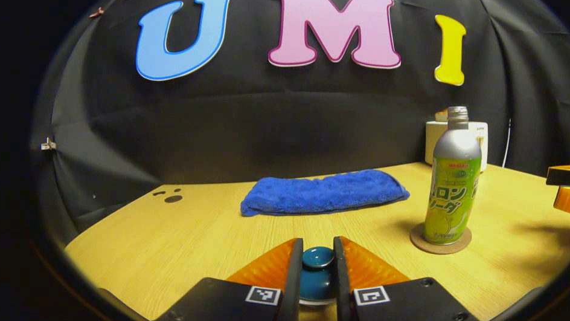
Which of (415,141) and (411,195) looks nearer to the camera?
(411,195)

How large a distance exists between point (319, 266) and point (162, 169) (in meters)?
0.604

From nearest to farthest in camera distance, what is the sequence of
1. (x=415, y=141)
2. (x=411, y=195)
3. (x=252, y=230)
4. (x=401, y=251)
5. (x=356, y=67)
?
(x=401, y=251) → (x=252, y=230) → (x=411, y=195) → (x=356, y=67) → (x=415, y=141)

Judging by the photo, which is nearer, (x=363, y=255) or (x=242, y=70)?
(x=363, y=255)

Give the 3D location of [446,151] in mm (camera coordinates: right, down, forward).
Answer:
(168, -10, 151)

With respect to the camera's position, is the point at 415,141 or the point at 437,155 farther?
the point at 415,141

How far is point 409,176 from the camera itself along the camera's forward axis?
1.470 ft

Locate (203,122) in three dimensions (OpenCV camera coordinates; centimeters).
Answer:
(-22.1, -11.2, 47.9)

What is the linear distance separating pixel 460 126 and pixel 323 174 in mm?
411

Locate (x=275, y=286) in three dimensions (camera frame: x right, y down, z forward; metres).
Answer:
(-0.008, 0.072, 0.078)

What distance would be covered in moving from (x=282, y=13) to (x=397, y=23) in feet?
1.078

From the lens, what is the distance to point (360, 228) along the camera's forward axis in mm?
268

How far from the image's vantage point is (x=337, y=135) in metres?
0.491

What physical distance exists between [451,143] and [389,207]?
208mm

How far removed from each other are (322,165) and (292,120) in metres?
0.162

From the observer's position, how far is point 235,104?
1.517ft

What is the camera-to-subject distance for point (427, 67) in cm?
39.3

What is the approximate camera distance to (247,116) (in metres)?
0.475

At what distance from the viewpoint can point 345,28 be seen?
37.1 cm

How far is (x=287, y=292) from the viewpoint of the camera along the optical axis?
0.072 m

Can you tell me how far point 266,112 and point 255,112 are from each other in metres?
0.029

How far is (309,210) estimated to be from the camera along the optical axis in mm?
335

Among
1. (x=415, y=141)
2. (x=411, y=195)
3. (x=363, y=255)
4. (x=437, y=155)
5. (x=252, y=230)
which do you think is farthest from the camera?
(x=415, y=141)
